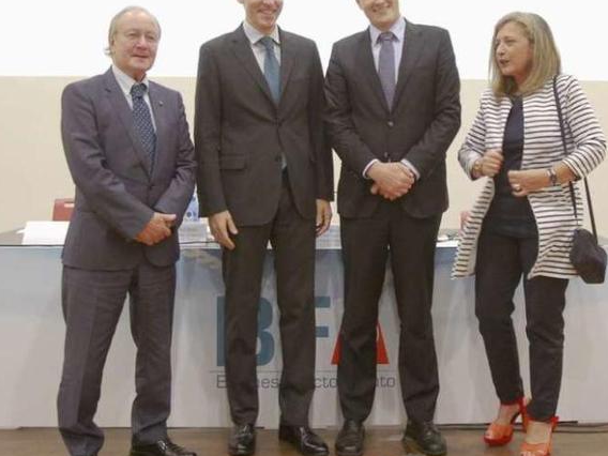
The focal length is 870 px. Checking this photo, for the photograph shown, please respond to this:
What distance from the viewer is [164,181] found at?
8.46 ft

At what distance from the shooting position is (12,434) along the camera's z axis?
3.02 meters

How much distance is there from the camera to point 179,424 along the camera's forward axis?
10.1 feet

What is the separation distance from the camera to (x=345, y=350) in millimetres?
2798

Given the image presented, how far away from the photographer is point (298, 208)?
268 cm

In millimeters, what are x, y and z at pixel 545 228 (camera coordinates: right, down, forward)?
(718, 2, 2558)

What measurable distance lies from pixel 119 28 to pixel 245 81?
1.33 feet

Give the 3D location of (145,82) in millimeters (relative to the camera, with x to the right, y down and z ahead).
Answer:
(-473, -432, 2593)

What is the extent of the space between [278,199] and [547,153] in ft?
2.70

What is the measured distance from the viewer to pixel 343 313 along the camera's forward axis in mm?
2971

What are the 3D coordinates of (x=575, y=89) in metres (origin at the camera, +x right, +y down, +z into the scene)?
(0.81, -0.42, 2.58)

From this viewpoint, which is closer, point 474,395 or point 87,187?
point 87,187

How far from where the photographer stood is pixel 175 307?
3.03 m

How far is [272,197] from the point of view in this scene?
2.65 metres

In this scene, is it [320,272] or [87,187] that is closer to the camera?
[87,187]

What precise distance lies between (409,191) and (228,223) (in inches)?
22.0

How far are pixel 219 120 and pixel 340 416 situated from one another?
1.14m

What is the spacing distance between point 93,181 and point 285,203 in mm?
591

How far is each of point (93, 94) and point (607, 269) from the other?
1820 millimetres

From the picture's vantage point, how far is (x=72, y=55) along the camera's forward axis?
506cm

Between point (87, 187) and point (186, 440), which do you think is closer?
point (87, 187)
